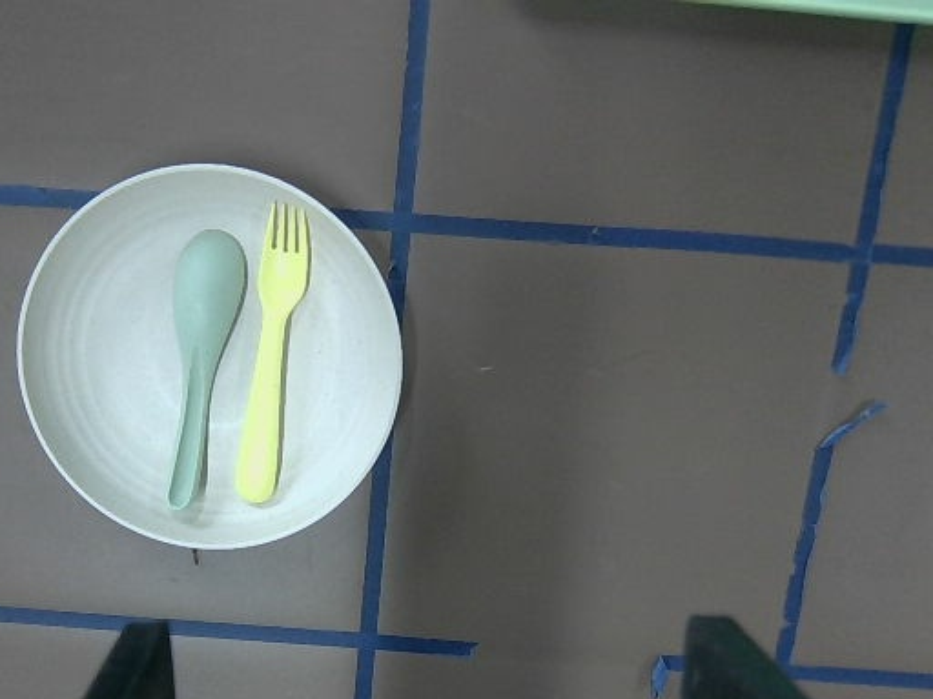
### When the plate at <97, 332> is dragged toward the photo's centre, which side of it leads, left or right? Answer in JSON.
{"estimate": "right"}

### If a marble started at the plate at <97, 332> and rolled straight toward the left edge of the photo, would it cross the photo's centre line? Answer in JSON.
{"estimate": "no"}

